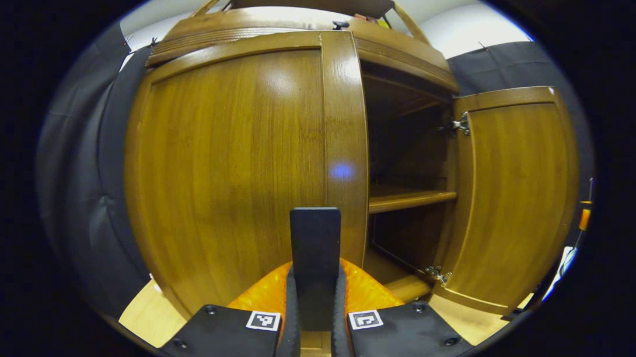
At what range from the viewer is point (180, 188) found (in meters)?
0.165

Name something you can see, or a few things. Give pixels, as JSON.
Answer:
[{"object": "door", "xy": [231, 170]}]

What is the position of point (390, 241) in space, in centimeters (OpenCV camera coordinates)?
(23.5, 23.1, 54.2)

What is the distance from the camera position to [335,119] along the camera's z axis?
0.146 meters

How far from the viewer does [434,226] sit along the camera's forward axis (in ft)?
1.176

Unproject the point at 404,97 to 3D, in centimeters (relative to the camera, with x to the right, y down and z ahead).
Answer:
(17.7, -18.7, 31.9)

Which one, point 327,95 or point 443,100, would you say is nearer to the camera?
point 327,95

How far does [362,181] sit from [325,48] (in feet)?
0.494

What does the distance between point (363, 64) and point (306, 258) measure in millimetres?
285

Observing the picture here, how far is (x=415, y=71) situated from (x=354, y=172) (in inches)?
10.41

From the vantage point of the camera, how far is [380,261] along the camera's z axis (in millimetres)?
519

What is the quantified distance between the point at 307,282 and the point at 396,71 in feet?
1.072

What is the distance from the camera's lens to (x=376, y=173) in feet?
1.977

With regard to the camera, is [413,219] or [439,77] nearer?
[439,77]

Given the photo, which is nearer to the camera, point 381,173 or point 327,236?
point 327,236

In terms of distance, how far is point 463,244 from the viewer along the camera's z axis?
0.859 feet

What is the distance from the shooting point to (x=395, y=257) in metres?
0.494

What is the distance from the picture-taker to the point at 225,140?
165 mm
